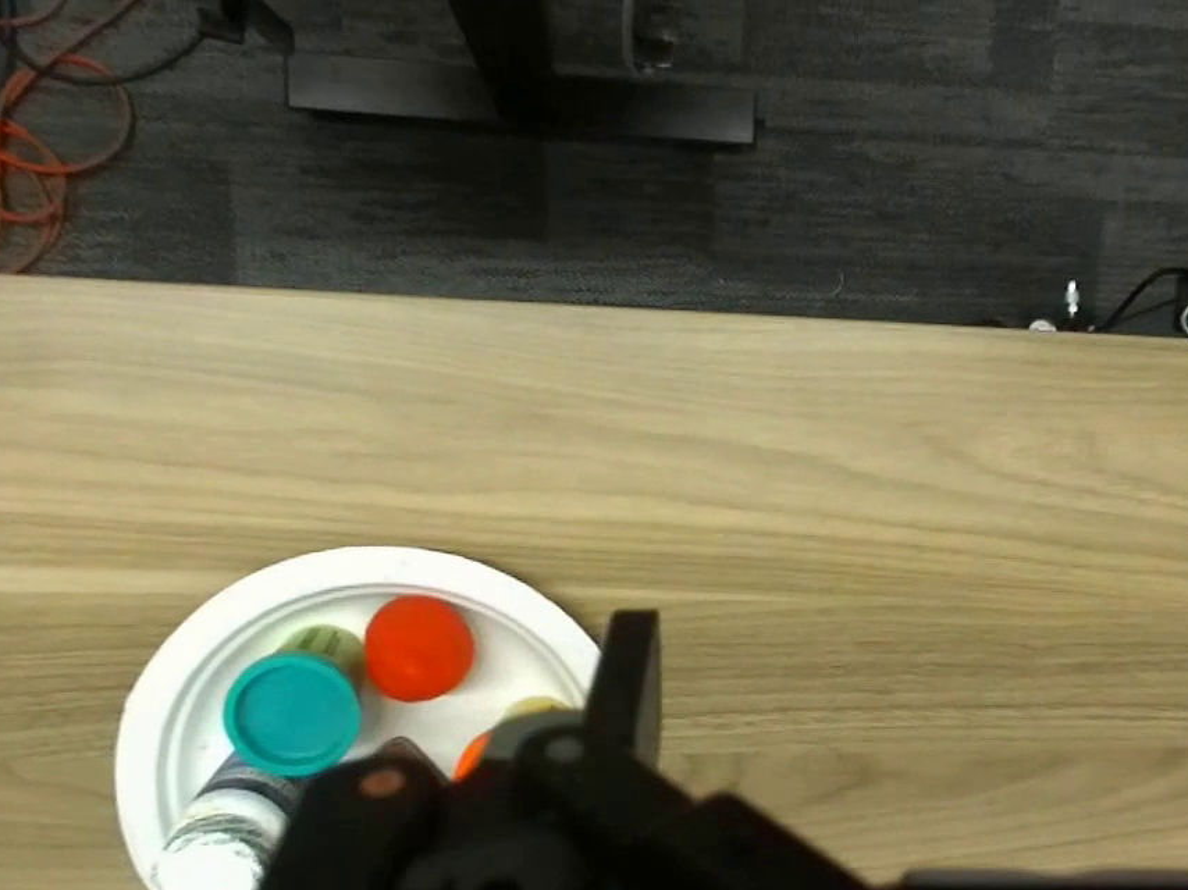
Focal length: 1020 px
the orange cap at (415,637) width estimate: 4.5 cm
